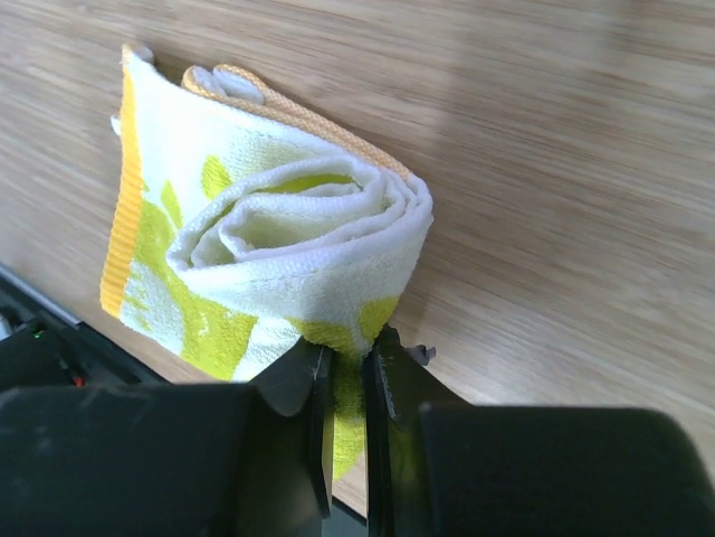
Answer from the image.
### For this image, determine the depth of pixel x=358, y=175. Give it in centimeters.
About 11.8 cm.

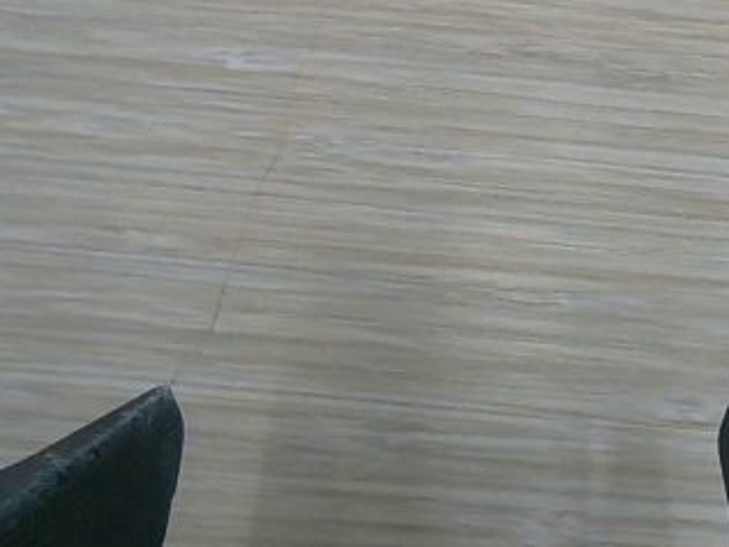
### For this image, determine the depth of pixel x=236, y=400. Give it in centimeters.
About 19.6 cm.

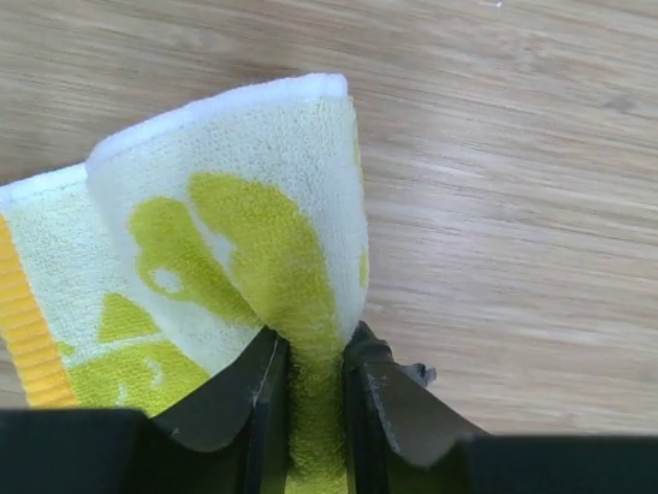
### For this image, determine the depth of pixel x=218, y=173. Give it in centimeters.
About 13.1 cm.

